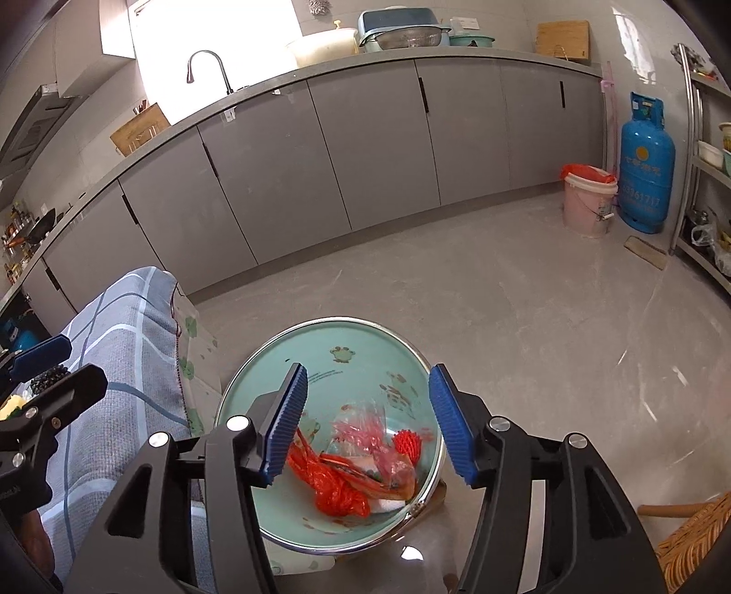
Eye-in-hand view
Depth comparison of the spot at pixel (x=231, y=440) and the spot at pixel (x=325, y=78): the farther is the spot at pixel (x=325, y=78).
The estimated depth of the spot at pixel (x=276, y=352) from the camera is 0.290 meters.
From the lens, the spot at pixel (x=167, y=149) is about 0.745 meters away.
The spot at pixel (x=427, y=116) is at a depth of 0.899 meters.
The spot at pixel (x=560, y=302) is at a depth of 0.714 meters.
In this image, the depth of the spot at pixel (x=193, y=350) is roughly 0.482 meters.
